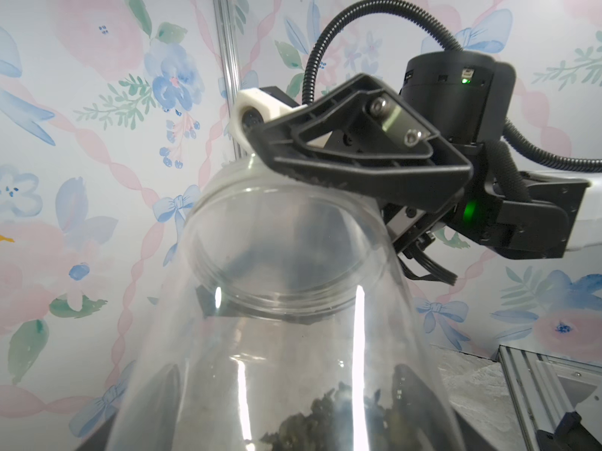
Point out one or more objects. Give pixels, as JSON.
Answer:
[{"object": "tea leaves", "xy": [328, 422]}]

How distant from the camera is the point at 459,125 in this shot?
0.538 feet

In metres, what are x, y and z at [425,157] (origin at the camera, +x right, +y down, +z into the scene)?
(0.044, -0.022, 0.091)

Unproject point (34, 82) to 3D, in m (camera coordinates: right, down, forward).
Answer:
(-0.409, -0.205, 0.378)

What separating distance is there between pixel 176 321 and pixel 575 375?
856mm

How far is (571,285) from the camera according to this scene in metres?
0.549

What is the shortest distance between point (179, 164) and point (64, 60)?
0.819 ft

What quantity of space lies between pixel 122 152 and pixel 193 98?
22.9 centimetres

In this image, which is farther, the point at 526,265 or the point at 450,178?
the point at 526,265

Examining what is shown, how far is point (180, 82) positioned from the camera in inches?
23.49

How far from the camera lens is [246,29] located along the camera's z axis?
68.4 cm

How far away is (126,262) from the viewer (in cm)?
51.0

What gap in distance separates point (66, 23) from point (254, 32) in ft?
1.347

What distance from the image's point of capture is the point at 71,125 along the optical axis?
16.52 inches

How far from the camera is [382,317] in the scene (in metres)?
0.073

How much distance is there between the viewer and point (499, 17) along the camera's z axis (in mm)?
470

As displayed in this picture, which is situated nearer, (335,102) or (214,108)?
(335,102)

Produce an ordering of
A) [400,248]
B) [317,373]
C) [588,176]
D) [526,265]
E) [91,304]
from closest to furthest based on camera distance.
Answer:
[317,373] → [400,248] → [588,176] → [91,304] → [526,265]
